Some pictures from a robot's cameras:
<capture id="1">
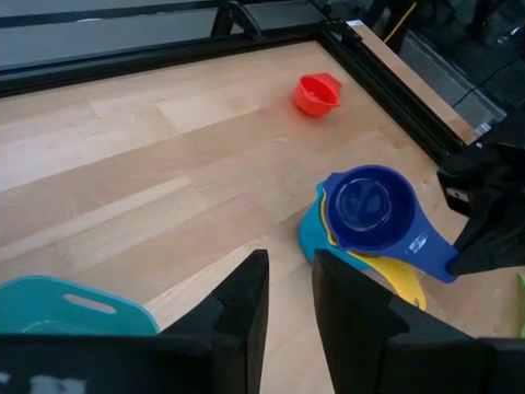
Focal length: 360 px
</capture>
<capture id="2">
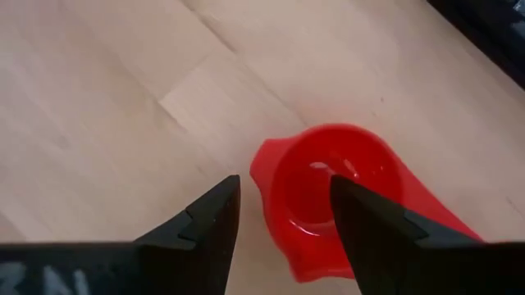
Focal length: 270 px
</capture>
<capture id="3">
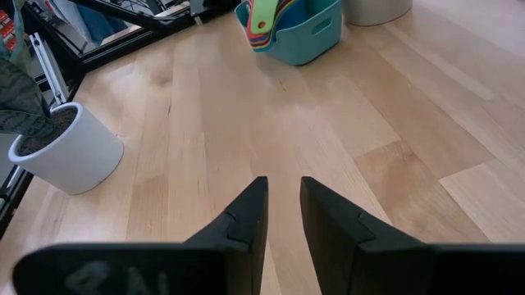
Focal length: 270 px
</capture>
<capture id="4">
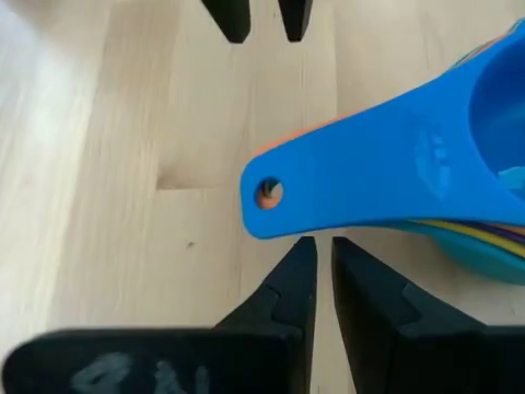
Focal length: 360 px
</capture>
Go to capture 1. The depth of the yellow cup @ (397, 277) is 31 cm.
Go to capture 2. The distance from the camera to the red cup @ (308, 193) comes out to 13 cm.
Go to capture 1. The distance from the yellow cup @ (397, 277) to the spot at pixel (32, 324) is 29 cm.
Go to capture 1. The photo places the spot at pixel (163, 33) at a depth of 192 cm.
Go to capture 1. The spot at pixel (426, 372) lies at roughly 5 cm from the camera.
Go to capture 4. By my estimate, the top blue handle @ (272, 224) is 10 cm from the camera.
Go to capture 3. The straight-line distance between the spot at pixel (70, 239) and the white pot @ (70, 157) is 9 cm.
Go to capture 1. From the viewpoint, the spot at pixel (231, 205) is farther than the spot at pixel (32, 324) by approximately 13 cm.
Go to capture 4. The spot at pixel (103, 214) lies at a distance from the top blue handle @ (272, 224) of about 12 cm.
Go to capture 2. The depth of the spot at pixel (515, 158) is 14 cm.
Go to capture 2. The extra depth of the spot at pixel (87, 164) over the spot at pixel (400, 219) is 6 cm.
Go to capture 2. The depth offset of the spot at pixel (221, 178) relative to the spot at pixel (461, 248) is 8 cm.
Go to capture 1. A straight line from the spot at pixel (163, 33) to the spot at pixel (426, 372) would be 216 cm long.
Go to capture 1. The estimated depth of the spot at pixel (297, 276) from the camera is 35 cm.
